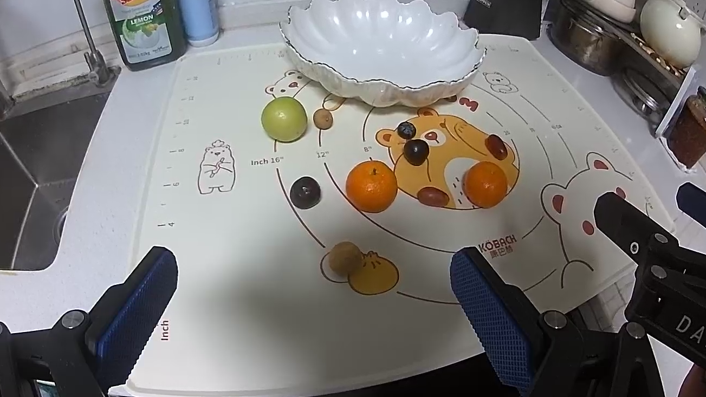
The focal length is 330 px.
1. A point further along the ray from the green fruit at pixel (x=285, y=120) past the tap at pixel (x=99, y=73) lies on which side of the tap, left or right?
left
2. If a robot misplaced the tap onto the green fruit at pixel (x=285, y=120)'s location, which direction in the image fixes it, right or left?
left
